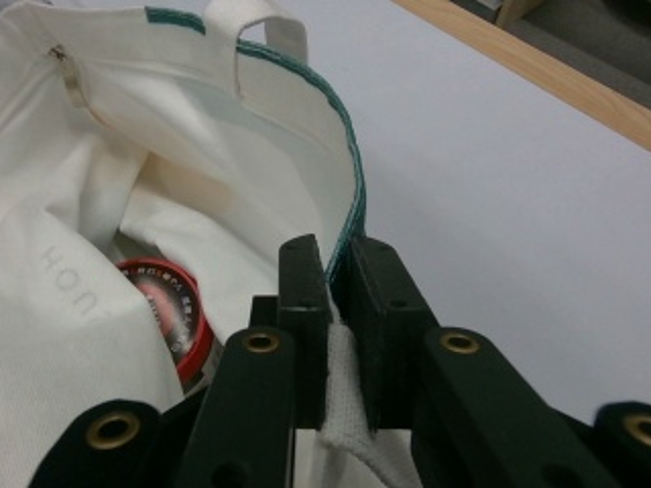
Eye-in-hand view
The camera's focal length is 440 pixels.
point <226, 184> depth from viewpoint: 25.1 cm
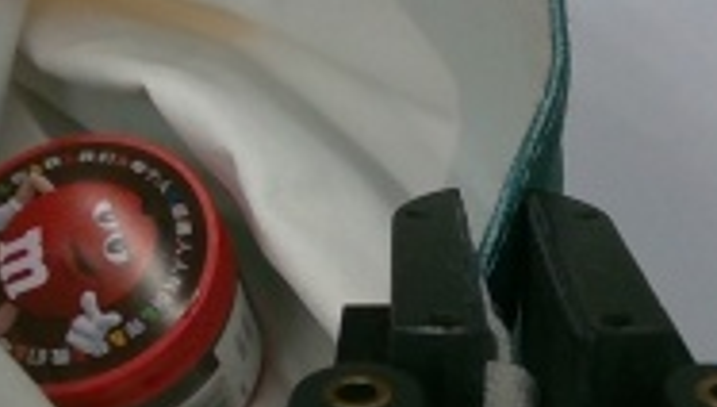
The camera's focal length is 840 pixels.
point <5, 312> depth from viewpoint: 18.1 cm
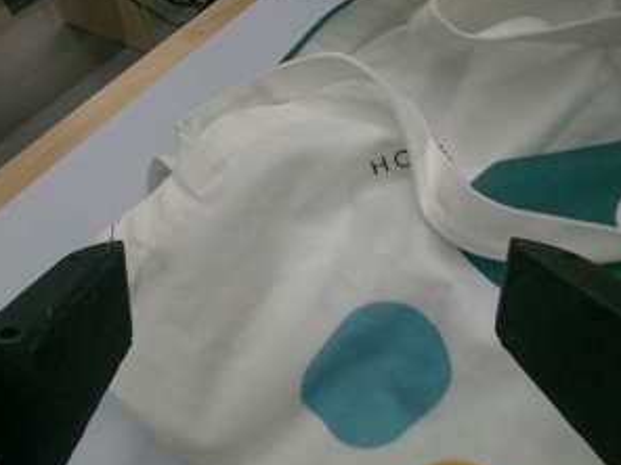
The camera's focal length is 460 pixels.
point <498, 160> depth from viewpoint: 27.3 cm
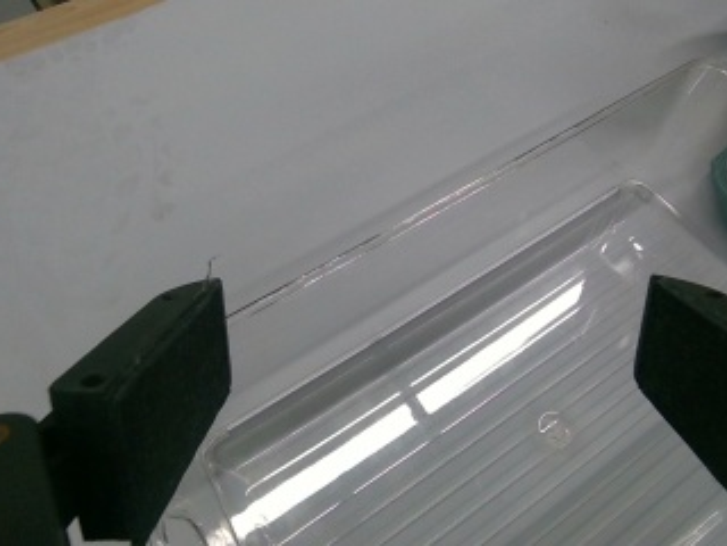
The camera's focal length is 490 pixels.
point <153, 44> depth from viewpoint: 34.2 cm
